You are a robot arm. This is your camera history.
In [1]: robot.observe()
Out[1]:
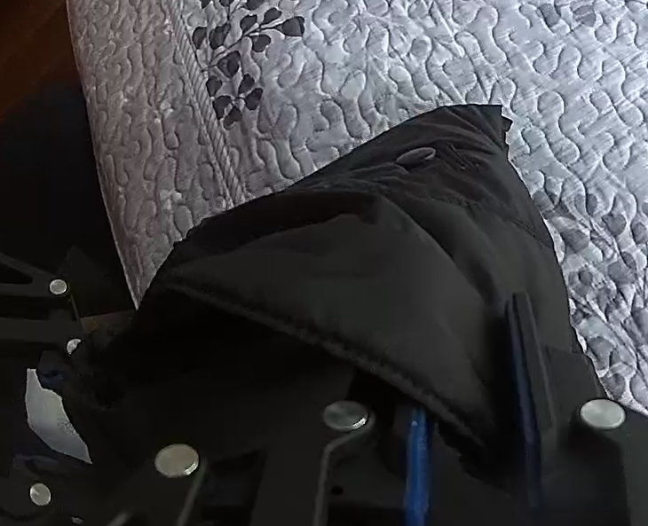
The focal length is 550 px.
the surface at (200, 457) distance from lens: 78 millimeters
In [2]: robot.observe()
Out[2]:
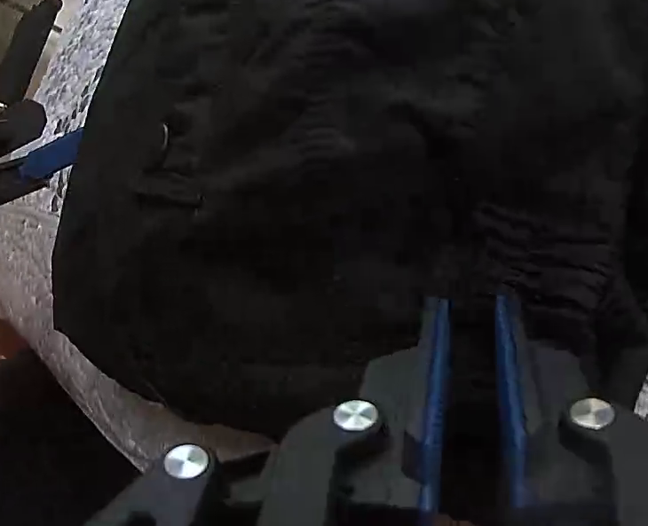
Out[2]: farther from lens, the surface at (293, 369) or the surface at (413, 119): the surface at (293, 369)
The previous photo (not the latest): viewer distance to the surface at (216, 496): 75 millimeters
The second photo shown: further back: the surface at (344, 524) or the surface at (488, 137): the surface at (488, 137)
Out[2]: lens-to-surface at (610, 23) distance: 100 millimeters
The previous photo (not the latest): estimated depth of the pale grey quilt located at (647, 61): 374 millimeters
